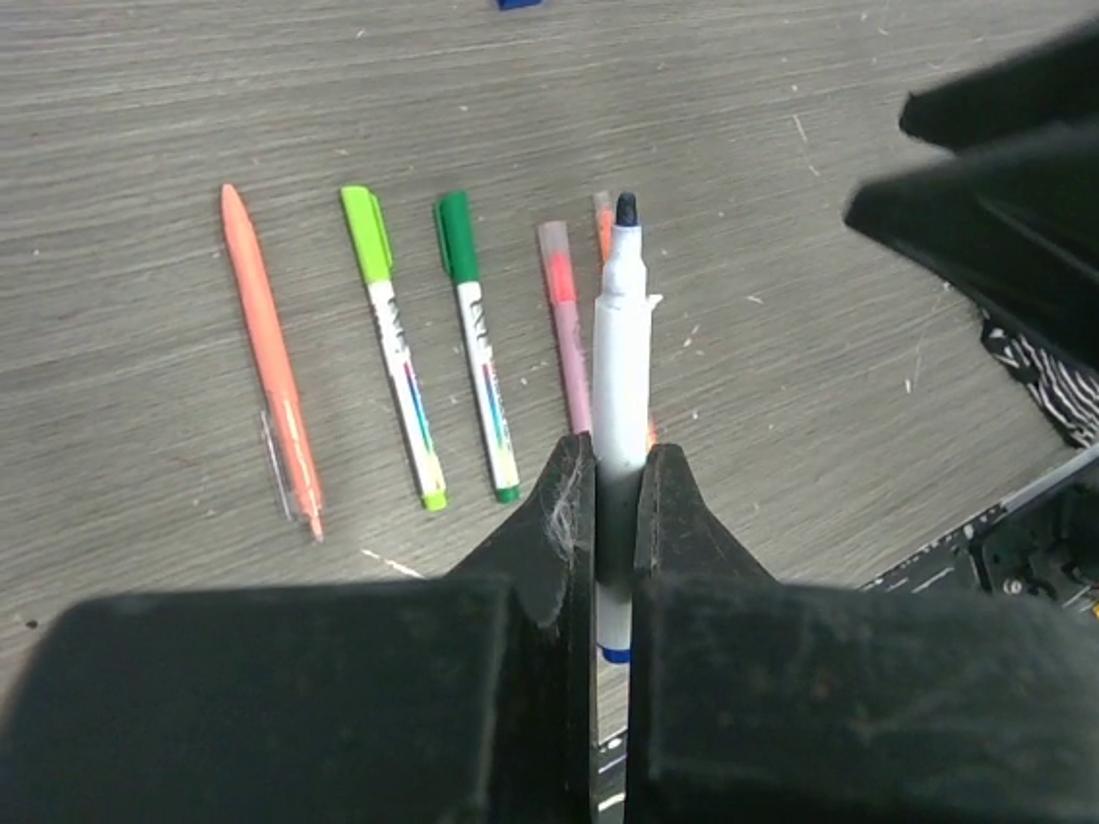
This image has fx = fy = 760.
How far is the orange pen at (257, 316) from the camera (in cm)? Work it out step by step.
Actual span ≈ 13.8 cm
Endpoints: (225, 184), (308, 523)
Span in pixels = √((308 − 225)² + (523 − 184)²) = 349 px
Distance = focal length × actual span ÷ span in pixels = 760 × 13.8 ÷ 349 = 30.1 cm
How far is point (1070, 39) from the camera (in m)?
0.214
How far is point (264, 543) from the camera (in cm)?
29.6
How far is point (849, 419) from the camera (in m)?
0.445
